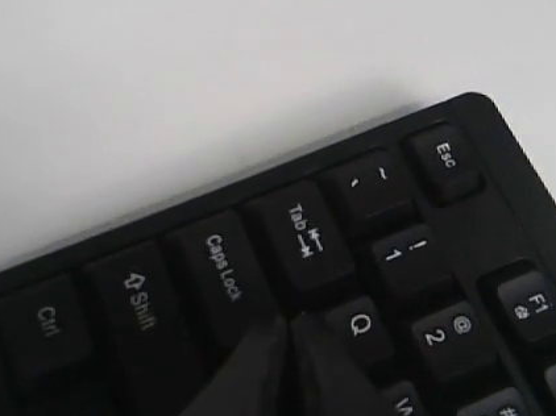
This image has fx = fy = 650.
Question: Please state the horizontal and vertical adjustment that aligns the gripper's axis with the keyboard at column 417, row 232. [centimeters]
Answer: 2.9 cm right; 2.0 cm up

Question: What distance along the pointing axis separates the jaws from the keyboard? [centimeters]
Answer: 3.2 cm

